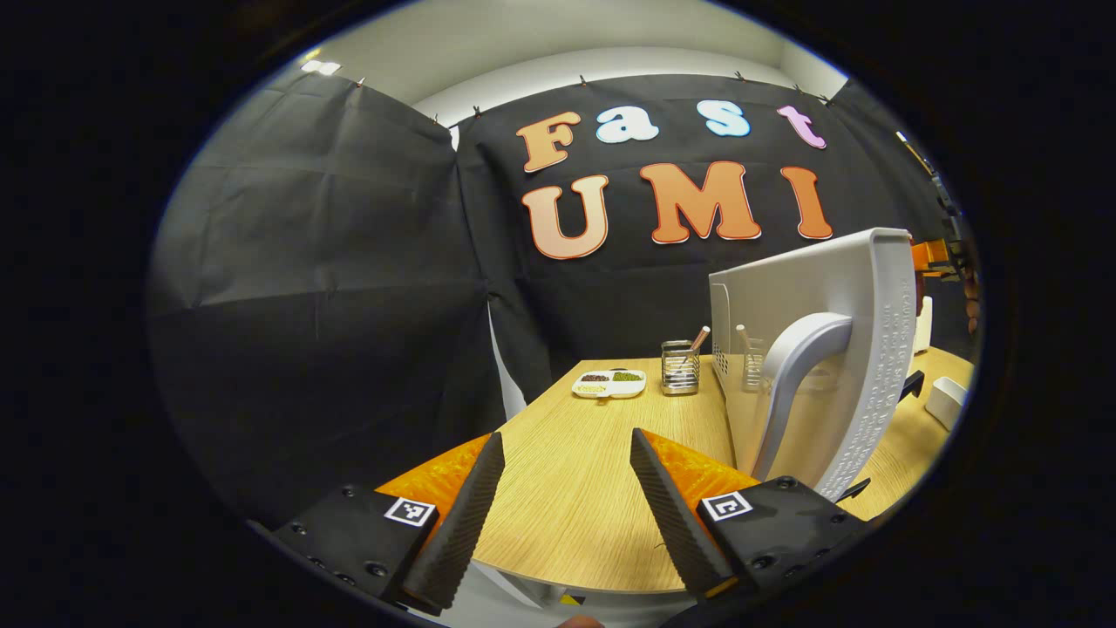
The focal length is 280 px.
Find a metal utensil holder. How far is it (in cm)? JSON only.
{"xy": [680, 365], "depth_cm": 54.2}
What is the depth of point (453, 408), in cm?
83.5
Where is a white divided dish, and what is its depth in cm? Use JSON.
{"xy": [609, 381], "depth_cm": 64.2}
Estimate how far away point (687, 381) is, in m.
0.52
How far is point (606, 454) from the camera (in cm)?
34.3
